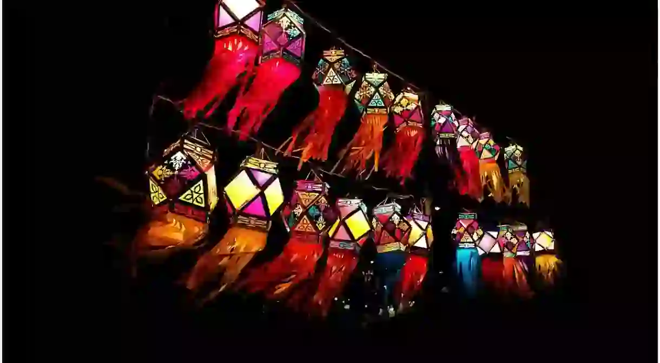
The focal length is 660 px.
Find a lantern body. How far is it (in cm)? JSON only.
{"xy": [185, 178], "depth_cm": 272.4}
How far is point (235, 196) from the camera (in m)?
2.779
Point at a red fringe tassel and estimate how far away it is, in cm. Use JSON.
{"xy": [284, 269], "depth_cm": 291.9}
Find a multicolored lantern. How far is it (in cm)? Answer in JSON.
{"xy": [244, 222], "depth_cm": 280.2}
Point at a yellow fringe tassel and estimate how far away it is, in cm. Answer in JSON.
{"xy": [228, 257], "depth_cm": 284.4}
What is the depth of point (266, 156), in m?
2.895
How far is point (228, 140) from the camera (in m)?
2.858
